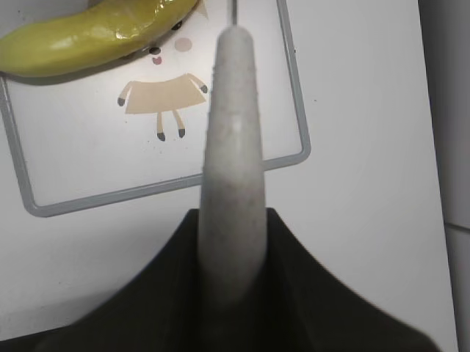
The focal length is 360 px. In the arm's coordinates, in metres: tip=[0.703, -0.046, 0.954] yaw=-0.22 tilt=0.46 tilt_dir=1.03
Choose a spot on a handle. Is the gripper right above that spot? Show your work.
Handle: pixel (231, 169)
Spot straight below the gripper: (233, 237)
Error right in the picture ≈ -0.006 m
Error up in the picture ≈ 0.024 m
Picture right, in the arm's axes = (cos(yaw), sin(yaw)) = (cos(-0.22), sin(-0.22)) = (0.976, -0.218)
Picture up, in the arm's axes = (-sin(yaw), cos(yaw)) = (0.218, 0.976)
Move = error right * picture right + error up * picture up = -0.006 * (0.976, -0.218) + 0.024 * (0.218, 0.976) = (-0.001, 0.025) m
Goal = tip + move = (0.703, -0.046) + (-0.001, 0.025) = (0.702, -0.021) m
Distance to move = sqrt((-0.001)^2 + 0.025^2) = 0.025 m
Lined up (within 0.02 m)? 0.025 >= 0.02, so no
